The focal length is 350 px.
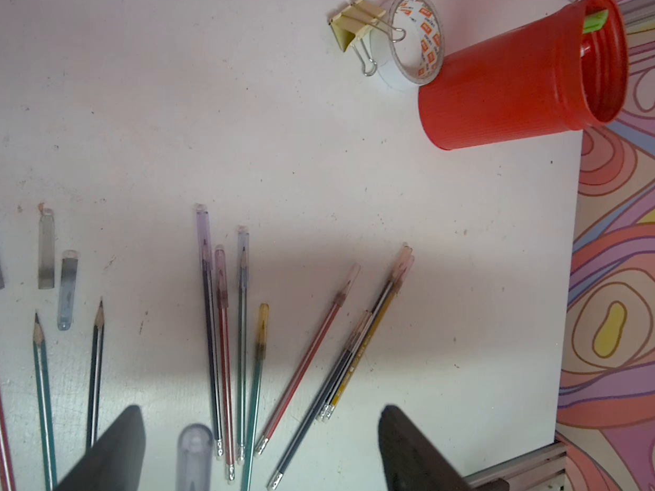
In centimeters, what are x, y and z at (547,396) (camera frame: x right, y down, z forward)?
(36.4, 23.9, 69.9)

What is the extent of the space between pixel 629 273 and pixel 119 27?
2.725ft

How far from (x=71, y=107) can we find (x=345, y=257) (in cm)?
28.2

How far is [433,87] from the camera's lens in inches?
16.94

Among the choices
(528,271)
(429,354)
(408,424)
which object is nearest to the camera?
(408,424)

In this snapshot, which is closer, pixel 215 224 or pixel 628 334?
pixel 215 224

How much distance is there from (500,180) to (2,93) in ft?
1.926

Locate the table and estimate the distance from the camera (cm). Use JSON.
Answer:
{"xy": [136, 80], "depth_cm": 24.4}

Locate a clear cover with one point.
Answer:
(193, 481)

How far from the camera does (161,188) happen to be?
26.3 cm

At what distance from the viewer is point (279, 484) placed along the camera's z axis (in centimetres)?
35.9

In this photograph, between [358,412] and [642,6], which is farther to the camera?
[642,6]

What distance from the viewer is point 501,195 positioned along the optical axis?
0.567m

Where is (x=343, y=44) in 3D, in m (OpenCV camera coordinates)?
(0.014, -0.193, 0.362)

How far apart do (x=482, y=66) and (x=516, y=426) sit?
0.522m

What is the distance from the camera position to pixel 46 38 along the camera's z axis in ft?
0.673

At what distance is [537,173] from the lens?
0.626 m

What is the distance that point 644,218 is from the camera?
700 millimetres

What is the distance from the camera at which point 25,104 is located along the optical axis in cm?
20.1
